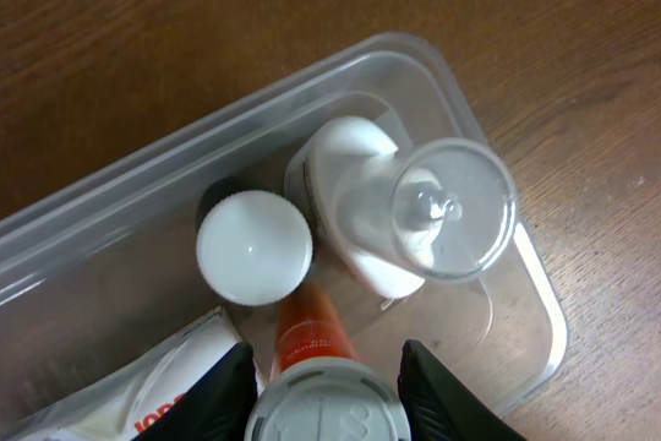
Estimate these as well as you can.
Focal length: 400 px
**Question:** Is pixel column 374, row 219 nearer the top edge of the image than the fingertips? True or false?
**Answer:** True.

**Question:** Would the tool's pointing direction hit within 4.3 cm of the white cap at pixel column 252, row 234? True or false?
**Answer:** True

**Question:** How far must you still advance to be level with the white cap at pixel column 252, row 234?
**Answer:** Around 19 mm to go.

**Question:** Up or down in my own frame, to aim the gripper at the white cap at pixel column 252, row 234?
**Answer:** Move up.

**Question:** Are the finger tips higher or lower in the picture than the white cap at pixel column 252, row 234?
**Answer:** The finger tips are lower in the picture.

